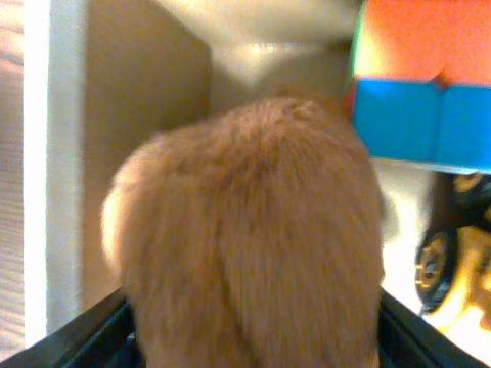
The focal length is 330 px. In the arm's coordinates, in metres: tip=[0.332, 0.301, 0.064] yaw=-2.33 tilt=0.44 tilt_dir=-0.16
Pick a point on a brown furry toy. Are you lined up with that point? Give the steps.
Brown furry toy: pixel (244, 225)
Where the gripper would land: (250, 304)
Error right in the image ≈ 0.004 m
Error up in the image ≈ 0.027 m
Image right, in the arm's axes = (cos(yaw), sin(yaw)) = (cos(-2.33), sin(-2.33)) = (-0.688, -0.725)
Image up, in the arm's axes = (-sin(yaw), cos(yaw)) = (0.725, -0.688)
Move = error right × image right + error up × image up = 0.004 × (-0.688, -0.725) + 0.027 × (0.725, -0.688) = (0.017, -0.021) m
Target = tip + move = (0.332, 0.301) + (0.017, -0.021) = (0.349, 0.280) m
Length of the move = √(0.017² + (-0.021)²) = 0.027 m
Lined up (within 0.02 m)? 0.027 ≥ 0.02, so no
